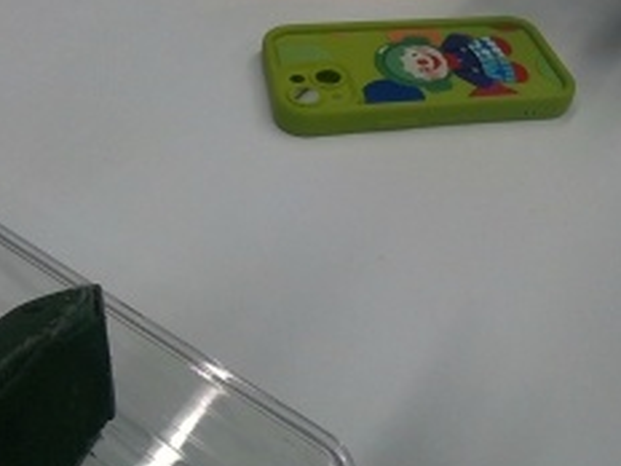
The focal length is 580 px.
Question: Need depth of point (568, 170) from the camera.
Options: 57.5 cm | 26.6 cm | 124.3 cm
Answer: 26.6 cm

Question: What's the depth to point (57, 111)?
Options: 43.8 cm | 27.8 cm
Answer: 27.8 cm

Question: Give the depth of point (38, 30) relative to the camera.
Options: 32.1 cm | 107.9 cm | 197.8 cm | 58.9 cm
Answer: 32.1 cm

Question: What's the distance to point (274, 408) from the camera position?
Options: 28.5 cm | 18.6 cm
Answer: 18.6 cm

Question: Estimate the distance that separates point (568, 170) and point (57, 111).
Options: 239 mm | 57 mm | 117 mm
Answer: 239 mm

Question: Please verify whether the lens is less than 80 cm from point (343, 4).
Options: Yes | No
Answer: Yes

